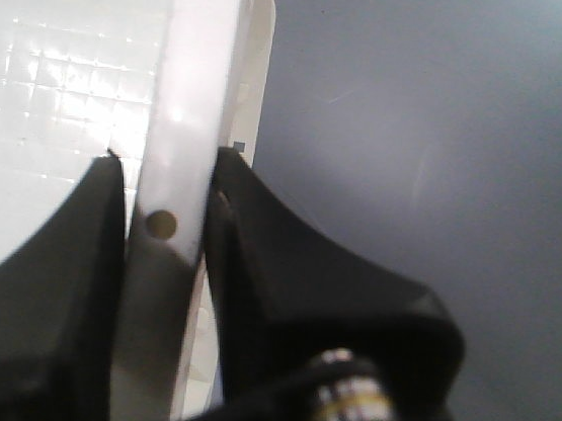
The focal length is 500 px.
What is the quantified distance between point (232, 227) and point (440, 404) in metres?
0.043

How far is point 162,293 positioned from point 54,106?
0.734 feet

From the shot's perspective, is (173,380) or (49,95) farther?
(49,95)

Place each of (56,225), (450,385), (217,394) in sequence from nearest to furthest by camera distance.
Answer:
(450,385), (56,225), (217,394)

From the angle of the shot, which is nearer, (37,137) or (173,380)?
(173,380)

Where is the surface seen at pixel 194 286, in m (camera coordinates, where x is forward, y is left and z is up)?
(0.110, 0.019, -0.017)

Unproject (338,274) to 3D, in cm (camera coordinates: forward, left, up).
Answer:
(7.1, -0.8, -0.9)

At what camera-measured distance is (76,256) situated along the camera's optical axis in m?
0.078

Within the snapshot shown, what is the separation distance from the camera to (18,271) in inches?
2.94

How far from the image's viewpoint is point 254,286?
0.222ft

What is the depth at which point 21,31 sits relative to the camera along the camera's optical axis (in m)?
0.288

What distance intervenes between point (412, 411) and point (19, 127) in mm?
289

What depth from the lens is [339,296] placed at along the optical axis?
0.209 ft

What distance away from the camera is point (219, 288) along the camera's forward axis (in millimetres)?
102

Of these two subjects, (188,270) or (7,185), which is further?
(7,185)

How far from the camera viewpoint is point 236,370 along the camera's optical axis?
8.5cm

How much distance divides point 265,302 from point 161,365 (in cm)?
5.7

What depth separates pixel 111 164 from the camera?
11.5 cm

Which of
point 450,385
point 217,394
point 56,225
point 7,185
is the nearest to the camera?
point 450,385

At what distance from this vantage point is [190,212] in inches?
4.33

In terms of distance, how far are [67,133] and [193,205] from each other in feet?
0.700

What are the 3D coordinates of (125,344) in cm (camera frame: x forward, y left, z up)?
(10.5, 3.2, -2.8)

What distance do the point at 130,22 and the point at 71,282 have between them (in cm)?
25.8
